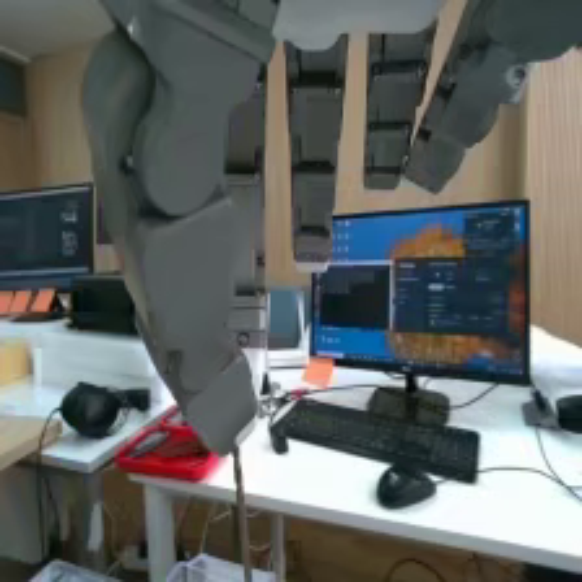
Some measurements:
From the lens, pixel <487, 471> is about 670 mm away.
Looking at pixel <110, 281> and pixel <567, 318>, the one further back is pixel <567, 318>.
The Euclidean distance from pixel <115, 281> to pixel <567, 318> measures 2389 mm.
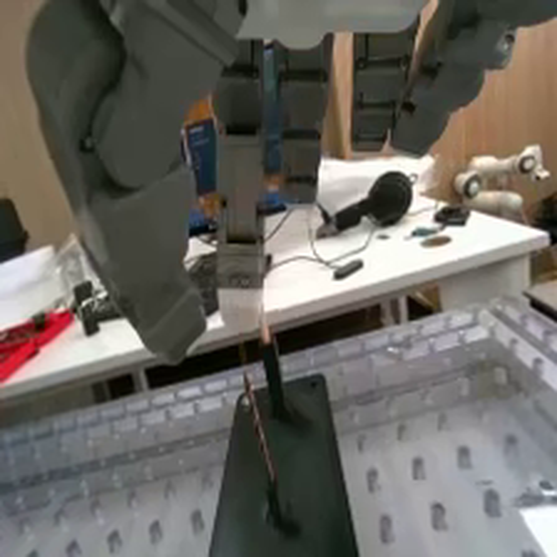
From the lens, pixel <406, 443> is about 200 mm away.
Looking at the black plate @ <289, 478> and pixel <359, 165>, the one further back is pixel <359, 165>.
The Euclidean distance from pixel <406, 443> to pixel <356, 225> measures 753 mm.
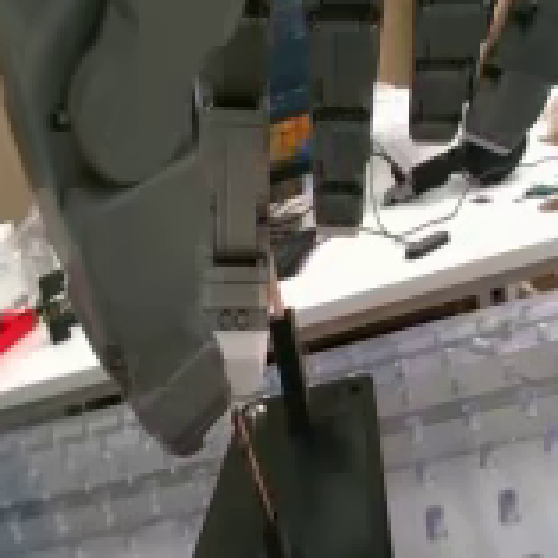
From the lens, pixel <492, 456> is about 180 mm away.
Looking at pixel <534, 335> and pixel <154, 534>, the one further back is pixel <534, 335>.
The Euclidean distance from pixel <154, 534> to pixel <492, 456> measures 139 mm.
